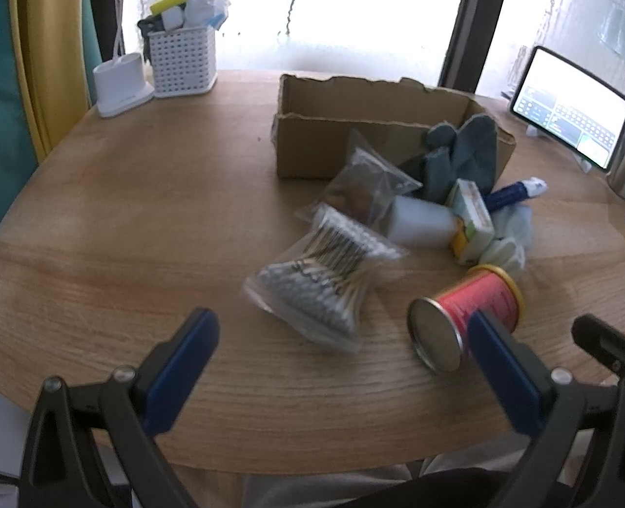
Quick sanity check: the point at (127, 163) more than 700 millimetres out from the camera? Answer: no
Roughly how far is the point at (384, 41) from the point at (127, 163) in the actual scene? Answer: Between the point at (384, 41) and the point at (127, 163), the distance is 534 millimetres.
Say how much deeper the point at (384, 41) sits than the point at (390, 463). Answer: The extra depth of the point at (384, 41) over the point at (390, 463) is 350 millimetres.
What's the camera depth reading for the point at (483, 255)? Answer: From the lens, the point at (483, 255) is about 218 millimetres away.
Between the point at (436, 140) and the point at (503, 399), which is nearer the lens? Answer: Out of the point at (503, 399) and the point at (436, 140), closest to the camera is the point at (503, 399).
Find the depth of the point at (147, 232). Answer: Relative to the camera, the point at (147, 232) sits at a depth of 235 millimetres.
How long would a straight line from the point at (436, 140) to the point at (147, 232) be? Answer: In the real scene, the point at (436, 140) and the point at (147, 232) are separated by 272 millimetres, point to point.
